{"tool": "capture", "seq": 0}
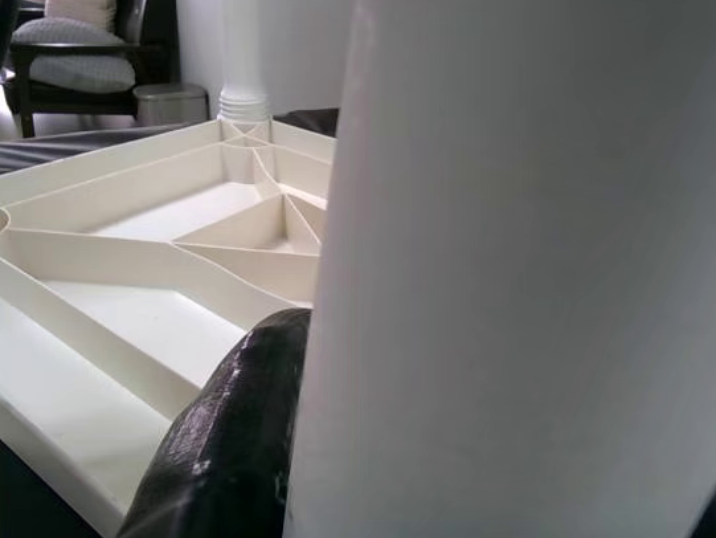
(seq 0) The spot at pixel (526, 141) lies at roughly 5 centimeters from the camera.
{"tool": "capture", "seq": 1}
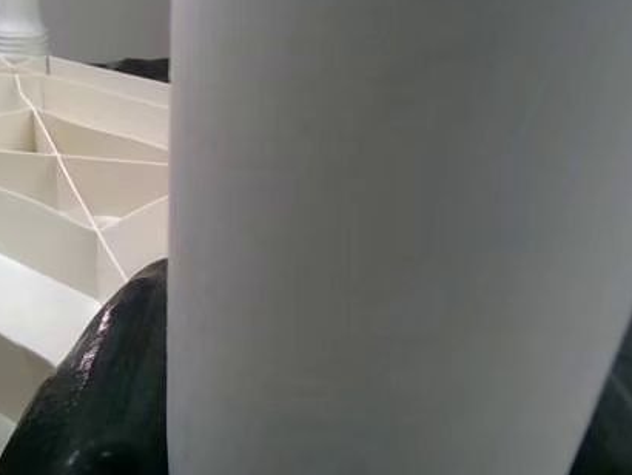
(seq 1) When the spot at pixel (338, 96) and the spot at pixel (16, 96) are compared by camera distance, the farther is the spot at pixel (16, 96).
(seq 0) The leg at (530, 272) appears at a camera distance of 5 centimeters.
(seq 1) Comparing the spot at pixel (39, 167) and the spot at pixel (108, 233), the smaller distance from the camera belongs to the spot at pixel (108, 233).
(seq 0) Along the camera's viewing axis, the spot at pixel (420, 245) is 6 centimeters out.
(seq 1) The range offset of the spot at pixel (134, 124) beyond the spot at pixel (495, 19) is 37 centimeters.
